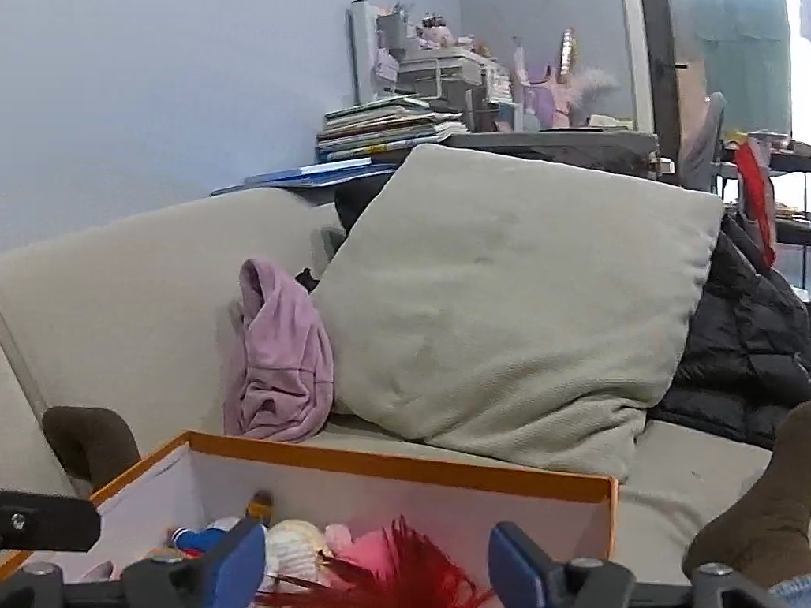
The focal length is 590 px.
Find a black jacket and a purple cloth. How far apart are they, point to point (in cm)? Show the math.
Black jacket: at (745, 350), depth ≈ 57.3 cm
Purple cloth: at (283, 358), depth ≈ 61.4 cm
Offset in the image plane ≈ 51.5 cm
Depth offset = 61.4 − 57.3 = 4.1 cm
Straight-line distance = √(offset in the image plane² + depth offset²) = √(51.5² + 4.1²) = 51.7 cm
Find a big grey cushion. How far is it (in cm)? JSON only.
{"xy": [516, 303], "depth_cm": 58.3}
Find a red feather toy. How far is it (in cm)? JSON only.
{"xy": [390, 587], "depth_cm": 30.2}
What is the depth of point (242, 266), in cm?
67.2
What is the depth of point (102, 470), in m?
0.467
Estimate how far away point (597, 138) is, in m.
1.063
